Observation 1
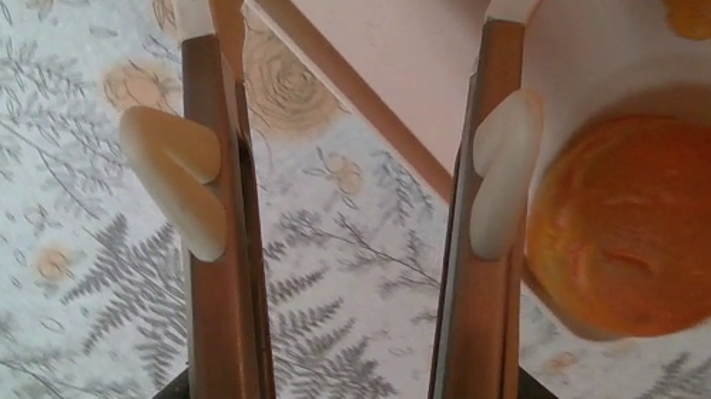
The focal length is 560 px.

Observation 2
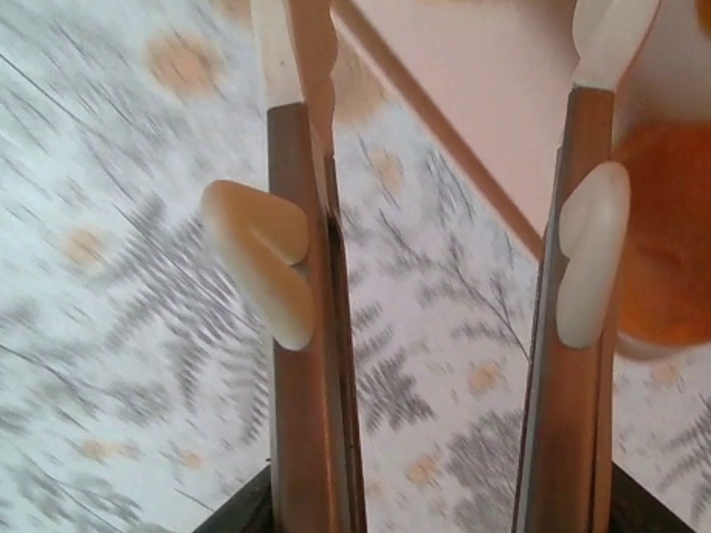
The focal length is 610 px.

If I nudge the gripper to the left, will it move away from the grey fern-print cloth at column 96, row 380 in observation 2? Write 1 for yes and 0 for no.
0
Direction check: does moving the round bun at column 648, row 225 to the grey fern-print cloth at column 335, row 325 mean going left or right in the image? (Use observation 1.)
left
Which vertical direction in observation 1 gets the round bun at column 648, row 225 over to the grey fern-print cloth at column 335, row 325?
down
